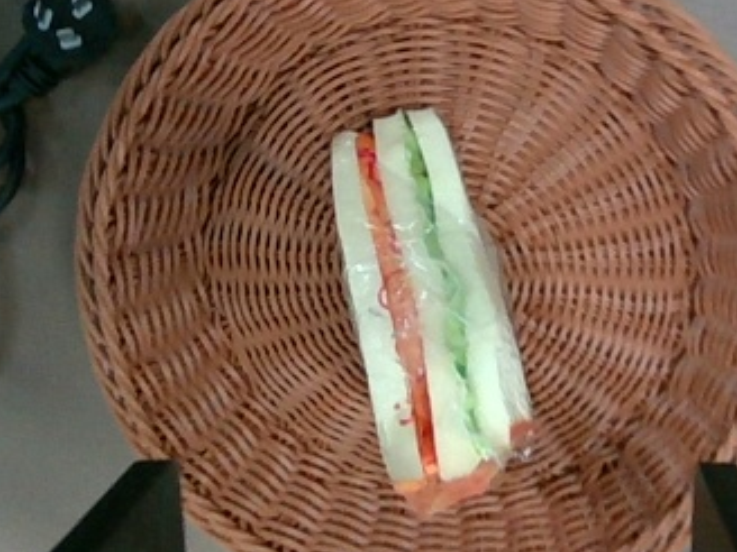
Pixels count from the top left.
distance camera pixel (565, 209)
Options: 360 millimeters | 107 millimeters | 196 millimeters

360 millimeters

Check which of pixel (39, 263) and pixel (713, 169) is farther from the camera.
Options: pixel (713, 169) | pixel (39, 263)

pixel (39, 263)

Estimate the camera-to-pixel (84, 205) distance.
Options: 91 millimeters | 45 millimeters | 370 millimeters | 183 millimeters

370 millimeters

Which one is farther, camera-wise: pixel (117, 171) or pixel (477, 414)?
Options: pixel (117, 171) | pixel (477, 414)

pixel (117, 171)

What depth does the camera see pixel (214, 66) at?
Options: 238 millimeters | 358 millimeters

358 millimeters

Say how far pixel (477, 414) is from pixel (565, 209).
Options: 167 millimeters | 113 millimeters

113 millimeters

